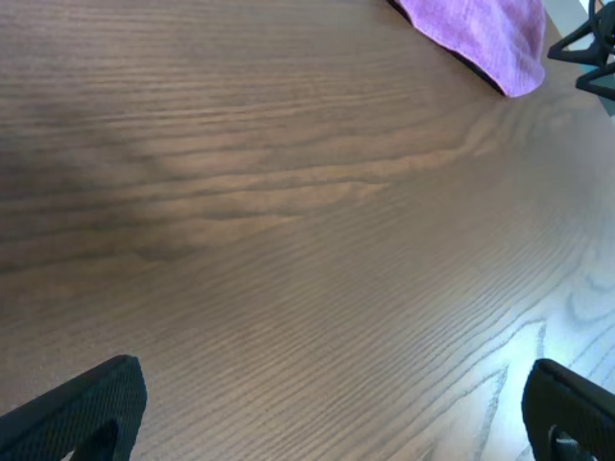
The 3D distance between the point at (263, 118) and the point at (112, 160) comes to 0.11 m.
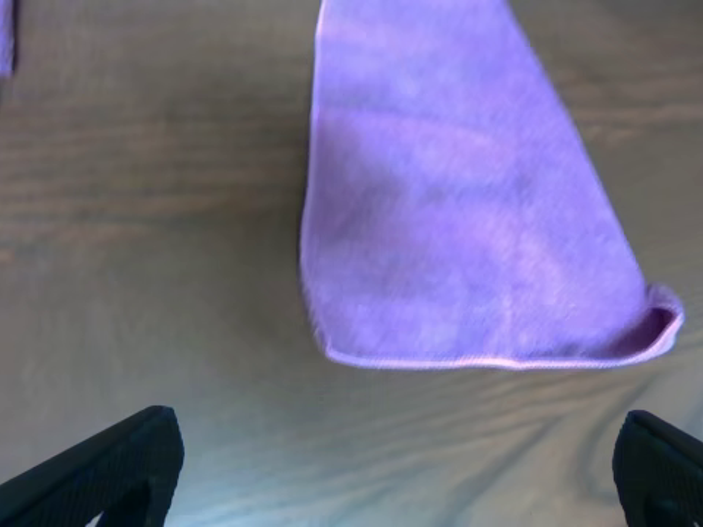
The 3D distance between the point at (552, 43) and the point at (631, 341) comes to 0.25 m.
